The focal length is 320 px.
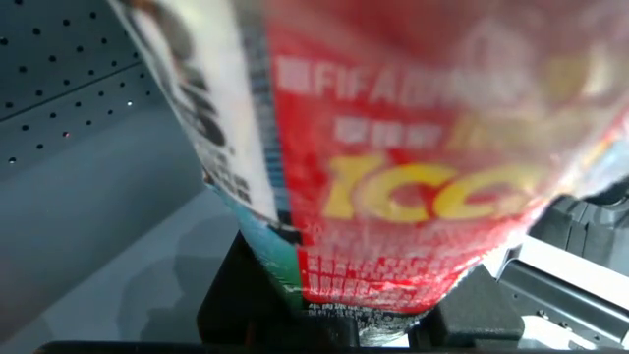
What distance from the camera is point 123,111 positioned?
363 millimetres

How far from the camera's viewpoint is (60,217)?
28.7cm

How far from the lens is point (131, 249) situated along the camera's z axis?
28.0cm

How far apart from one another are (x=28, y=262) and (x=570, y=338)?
0.545 m

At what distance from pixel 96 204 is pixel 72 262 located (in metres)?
0.059

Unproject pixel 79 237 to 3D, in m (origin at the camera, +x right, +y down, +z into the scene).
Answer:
(-0.207, 0.050, 0.279)

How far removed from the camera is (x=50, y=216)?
0.939ft

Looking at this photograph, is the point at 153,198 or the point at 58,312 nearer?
the point at 58,312

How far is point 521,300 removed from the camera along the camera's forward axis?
390mm

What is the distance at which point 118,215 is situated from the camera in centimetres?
29.8

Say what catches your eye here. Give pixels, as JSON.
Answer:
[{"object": "can", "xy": [393, 167]}]

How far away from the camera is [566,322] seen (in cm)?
37.2

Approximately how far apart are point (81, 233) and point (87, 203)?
0.108 ft

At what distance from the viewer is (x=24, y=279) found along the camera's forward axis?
250 millimetres

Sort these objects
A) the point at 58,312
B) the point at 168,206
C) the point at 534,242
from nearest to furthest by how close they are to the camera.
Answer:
the point at 58,312, the point at 168,206, the point at 534,242

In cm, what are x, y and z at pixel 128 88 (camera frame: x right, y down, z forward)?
(-21.0, -10.4, 35.9)

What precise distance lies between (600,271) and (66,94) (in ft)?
2.113

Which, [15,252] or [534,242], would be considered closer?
[15,252]
